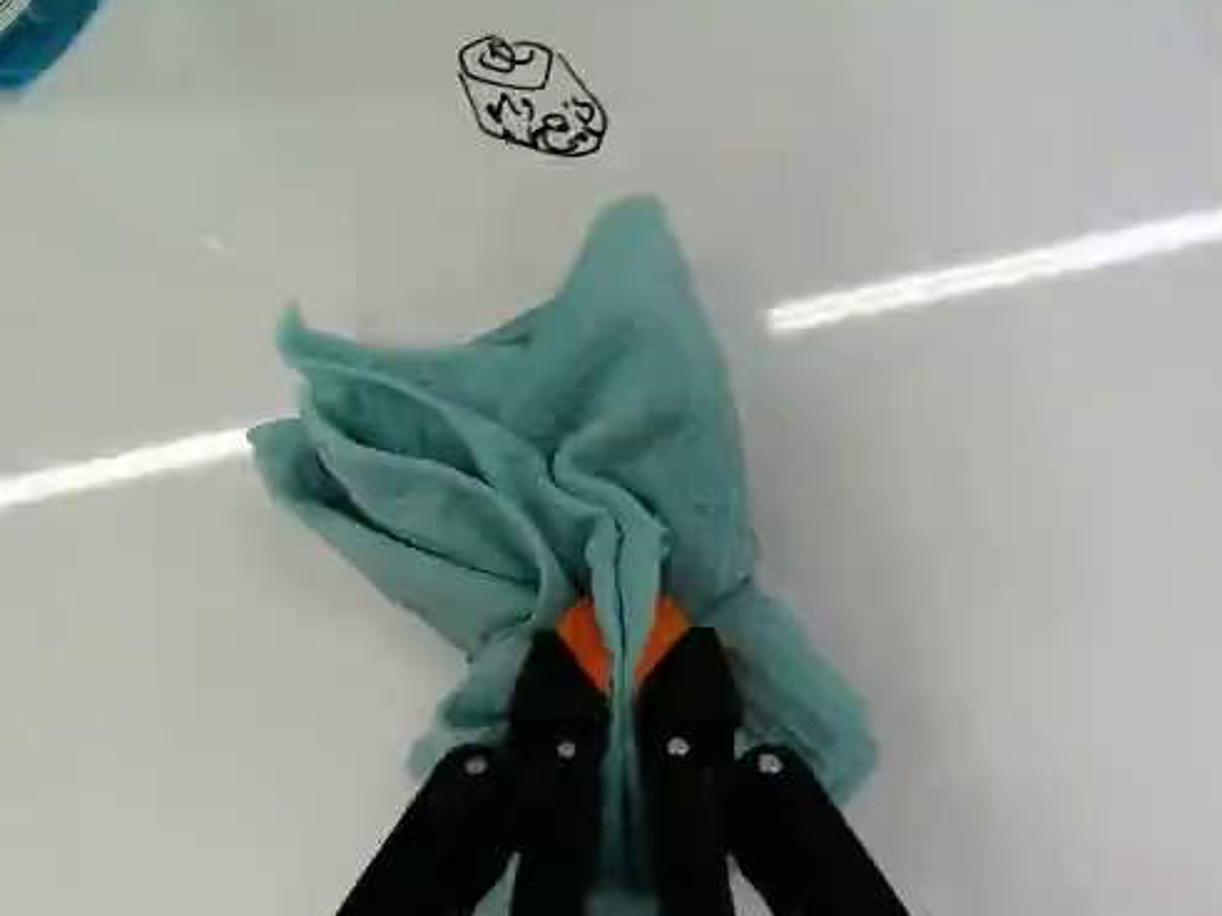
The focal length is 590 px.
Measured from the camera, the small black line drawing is 10 inches away.
